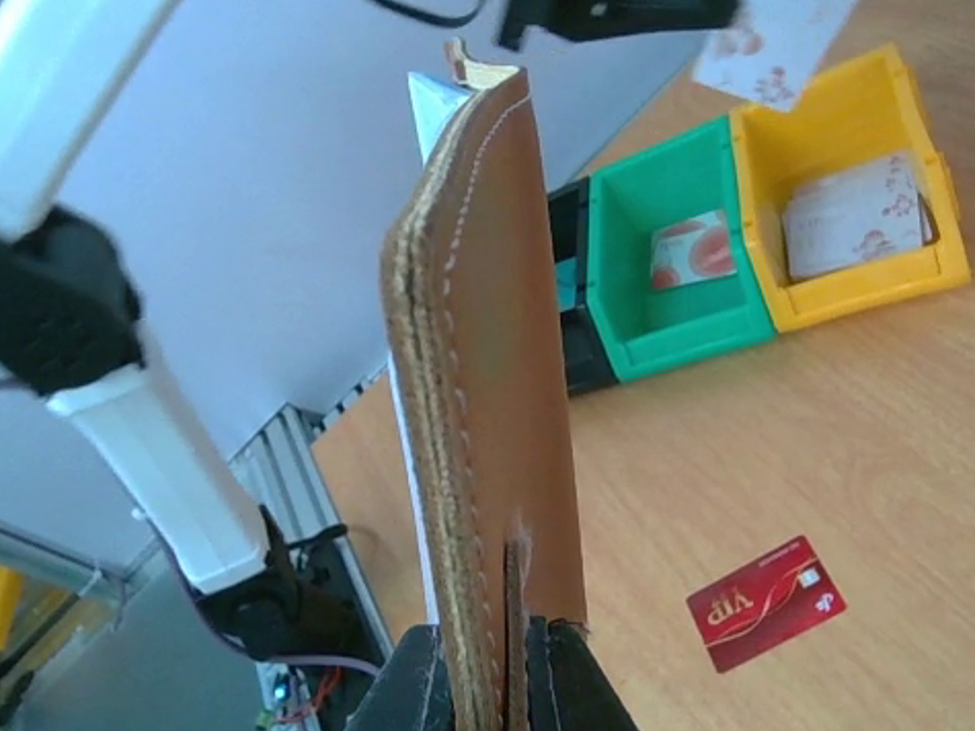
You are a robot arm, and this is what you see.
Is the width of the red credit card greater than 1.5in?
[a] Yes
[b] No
[a] Yes
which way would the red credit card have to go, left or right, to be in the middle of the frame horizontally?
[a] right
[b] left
[b] left
